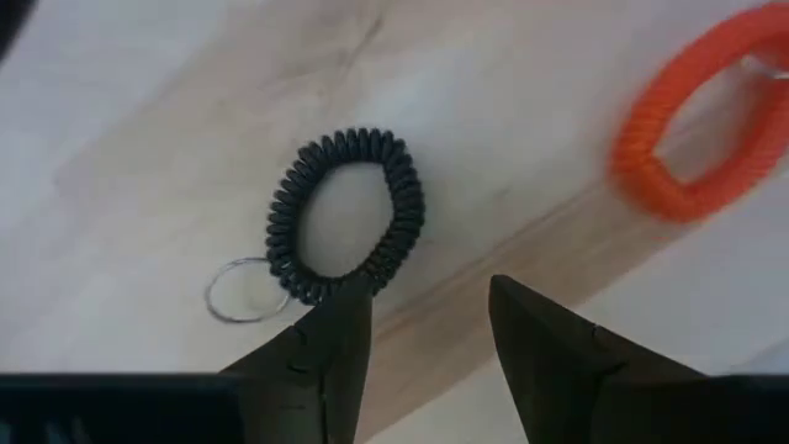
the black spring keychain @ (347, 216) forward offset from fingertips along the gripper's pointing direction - 17 millimeters
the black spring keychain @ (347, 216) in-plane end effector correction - left: 25 millimeters and up: 17 millimeters
